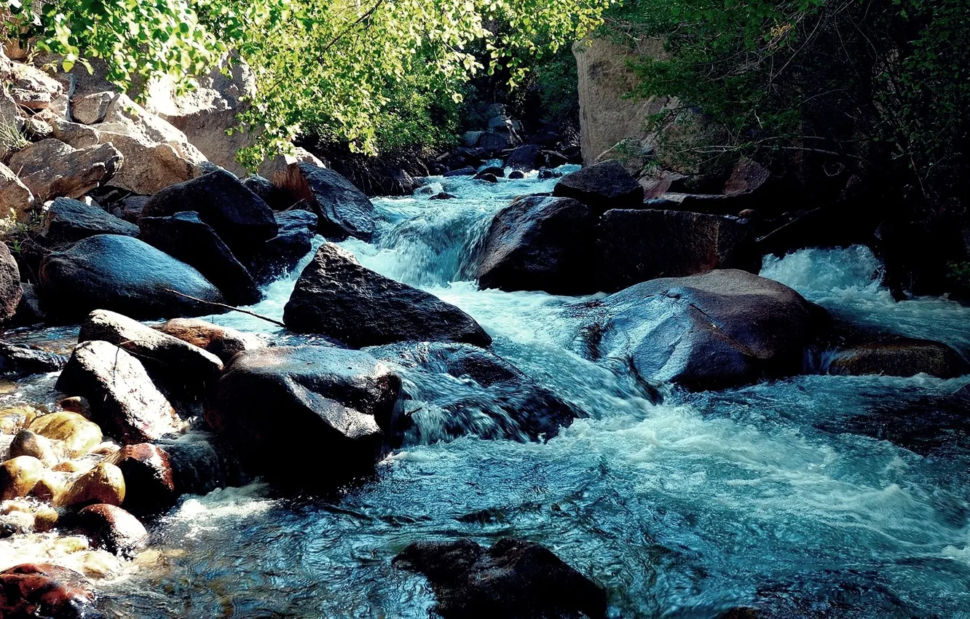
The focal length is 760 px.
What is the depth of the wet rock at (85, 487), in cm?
407.8
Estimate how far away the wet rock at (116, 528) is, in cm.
381.1
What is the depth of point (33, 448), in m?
4.426
